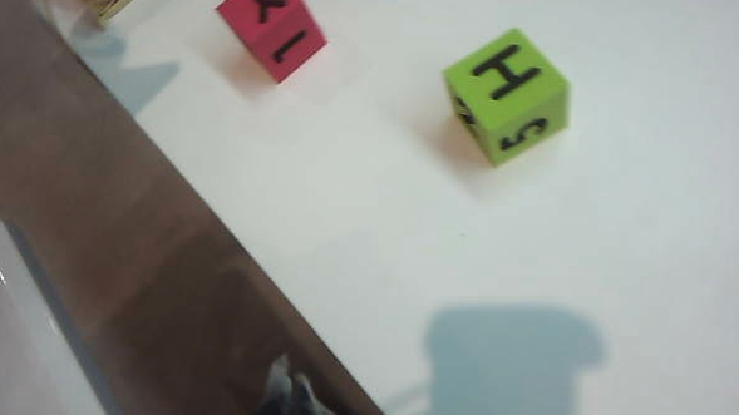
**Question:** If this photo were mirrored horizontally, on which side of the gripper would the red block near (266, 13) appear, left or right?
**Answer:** Right

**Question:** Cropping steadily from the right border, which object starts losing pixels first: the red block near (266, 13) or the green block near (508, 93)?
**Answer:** The green block

